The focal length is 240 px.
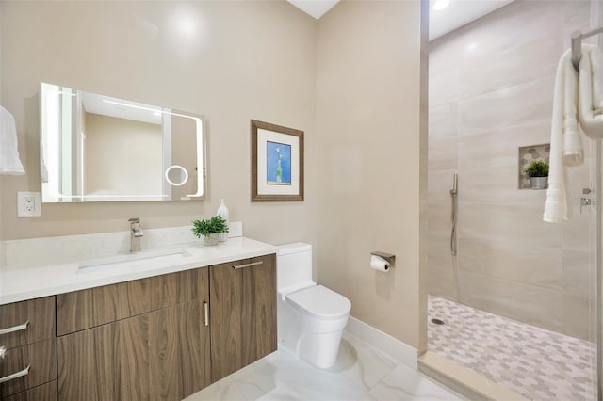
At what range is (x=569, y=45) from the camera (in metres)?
1.89

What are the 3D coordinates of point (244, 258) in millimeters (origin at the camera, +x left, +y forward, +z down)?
(328, 1396, 333)

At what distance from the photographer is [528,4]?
207 centimetres

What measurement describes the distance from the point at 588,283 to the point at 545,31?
6.73 ft

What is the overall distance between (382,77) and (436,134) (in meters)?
1.24

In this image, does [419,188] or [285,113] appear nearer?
[419,188]

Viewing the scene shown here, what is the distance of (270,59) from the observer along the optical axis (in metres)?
2.17

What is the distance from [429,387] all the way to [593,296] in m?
1.03

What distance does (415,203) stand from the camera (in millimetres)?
1704

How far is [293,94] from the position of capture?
232cm

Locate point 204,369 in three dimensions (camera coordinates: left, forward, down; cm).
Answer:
(50, 126, 88)

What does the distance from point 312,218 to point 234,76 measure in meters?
1.45

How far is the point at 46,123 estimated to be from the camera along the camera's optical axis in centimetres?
127

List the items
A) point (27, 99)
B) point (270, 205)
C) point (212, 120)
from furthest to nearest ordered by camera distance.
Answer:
point (270, 205), point (212, 120), point (27, 99)

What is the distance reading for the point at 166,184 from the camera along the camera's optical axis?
5.37ft

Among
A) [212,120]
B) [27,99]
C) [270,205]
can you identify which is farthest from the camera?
[270,205]

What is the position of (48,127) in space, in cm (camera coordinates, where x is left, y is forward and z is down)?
(133, 128, -38)

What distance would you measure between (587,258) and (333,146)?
84.5 inches

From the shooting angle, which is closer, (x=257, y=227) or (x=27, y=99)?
(x=27, y=99)

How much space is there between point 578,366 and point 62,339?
2.90 meters

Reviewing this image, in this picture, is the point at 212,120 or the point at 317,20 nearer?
the point at 212,120

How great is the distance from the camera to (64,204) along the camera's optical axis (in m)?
1.34

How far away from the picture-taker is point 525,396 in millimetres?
1393
